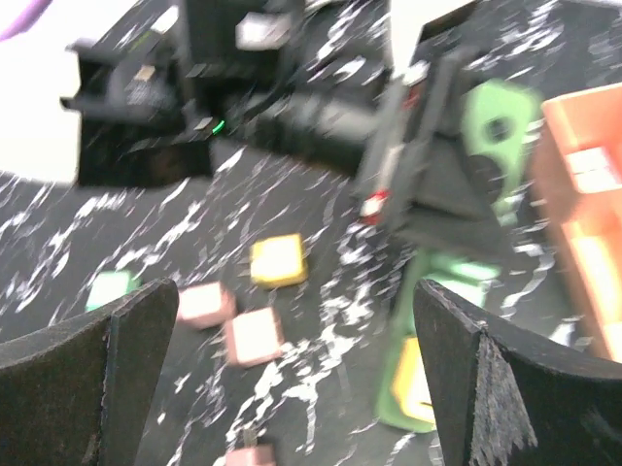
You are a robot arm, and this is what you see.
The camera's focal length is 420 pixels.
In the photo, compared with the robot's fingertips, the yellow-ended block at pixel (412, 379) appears lower.
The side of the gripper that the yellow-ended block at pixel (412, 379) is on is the right.
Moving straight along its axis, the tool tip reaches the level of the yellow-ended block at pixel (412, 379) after 15mm.
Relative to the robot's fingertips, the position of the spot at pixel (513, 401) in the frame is lower.
